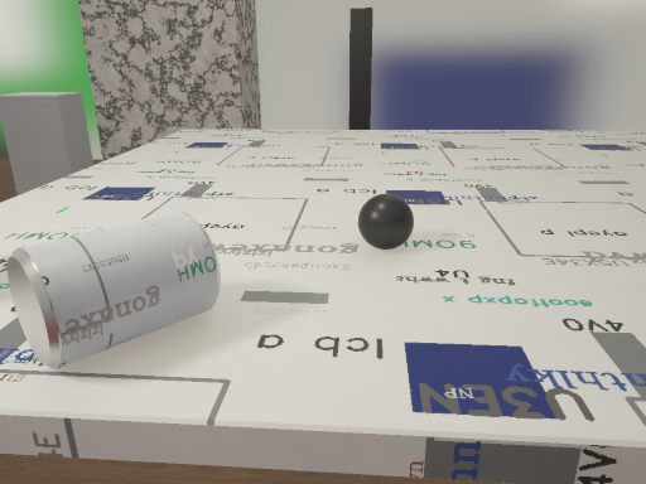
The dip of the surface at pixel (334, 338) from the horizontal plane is 0°.
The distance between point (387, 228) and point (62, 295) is 11 in.
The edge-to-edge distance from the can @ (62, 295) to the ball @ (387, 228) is 7 in.
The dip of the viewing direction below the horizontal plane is 20°.
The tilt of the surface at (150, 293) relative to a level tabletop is 83°.
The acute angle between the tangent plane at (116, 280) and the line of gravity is 27°.
